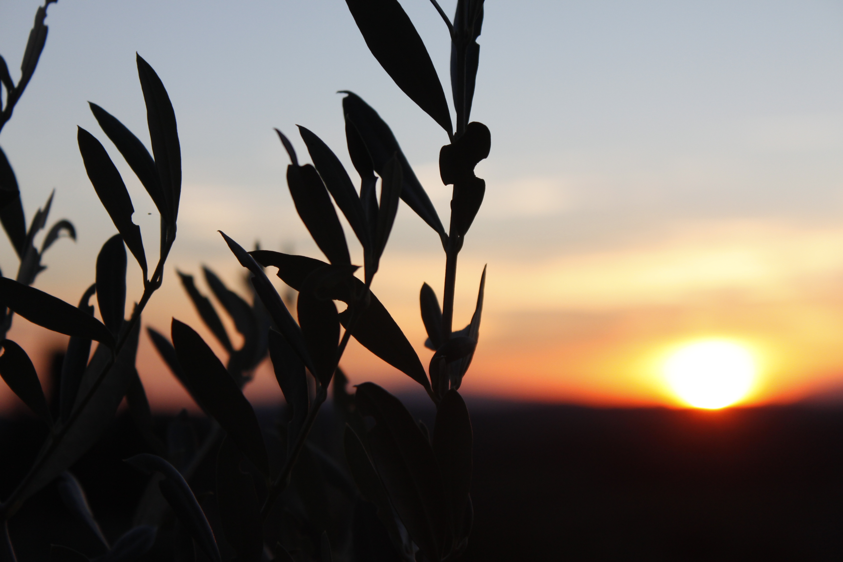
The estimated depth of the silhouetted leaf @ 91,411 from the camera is 0.213 m.
